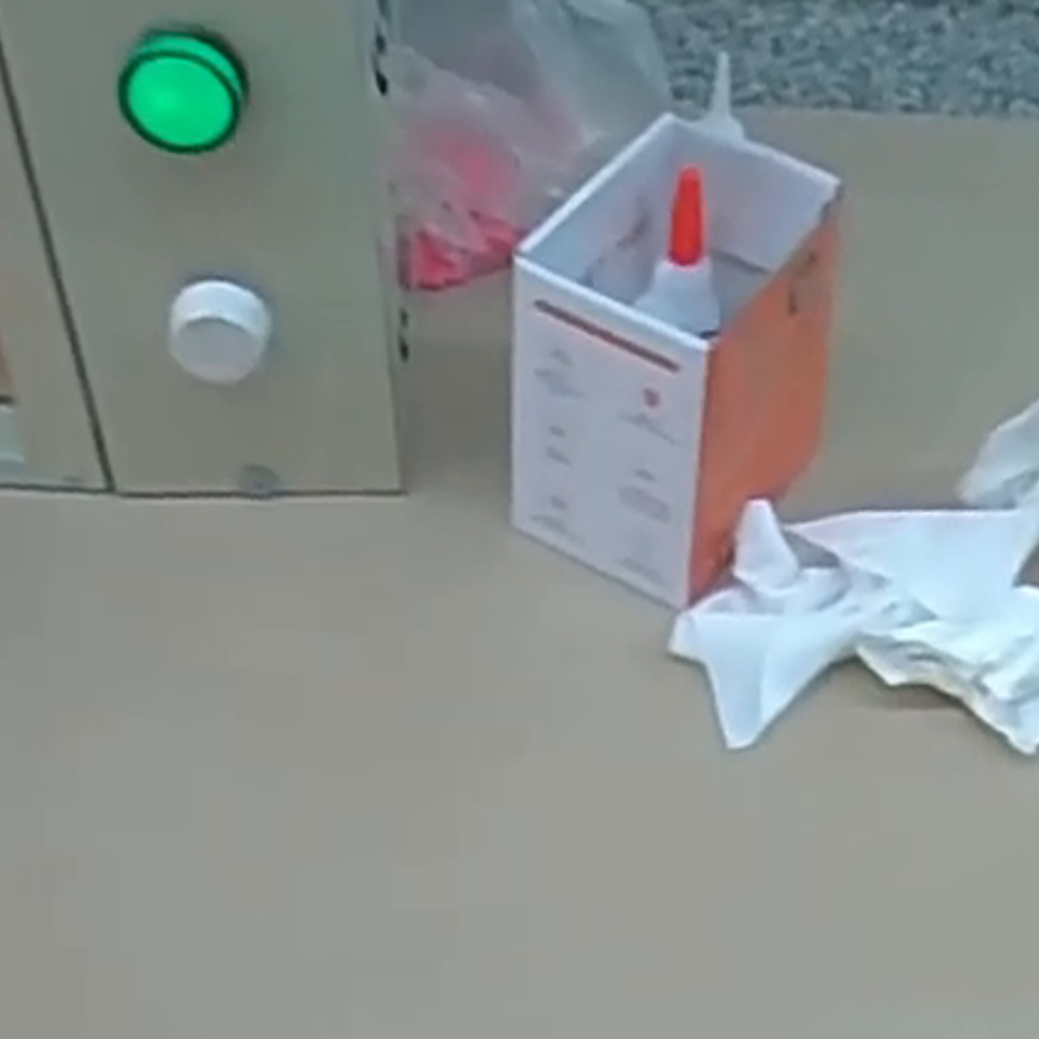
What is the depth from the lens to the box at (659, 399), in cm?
48.2
